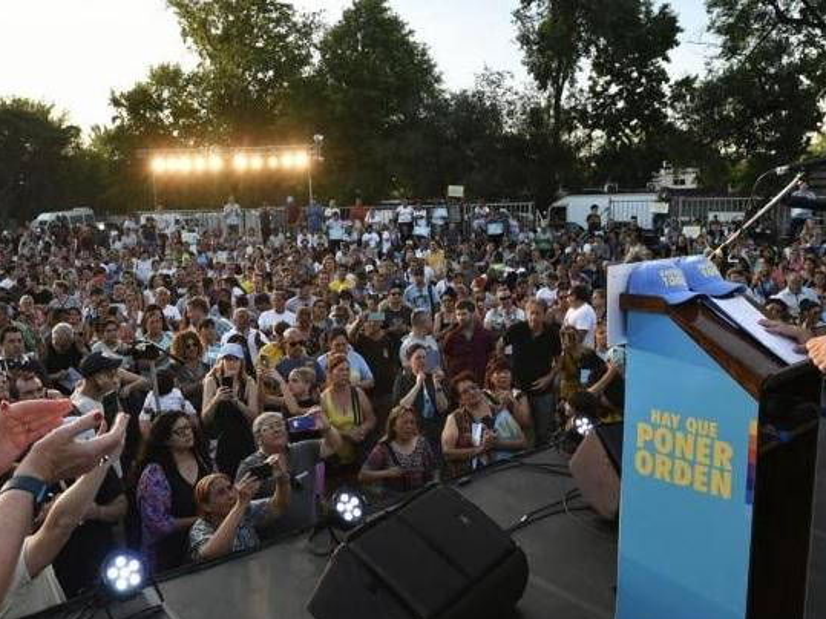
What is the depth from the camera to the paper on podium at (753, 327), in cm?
210.4
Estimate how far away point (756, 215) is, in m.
2.56
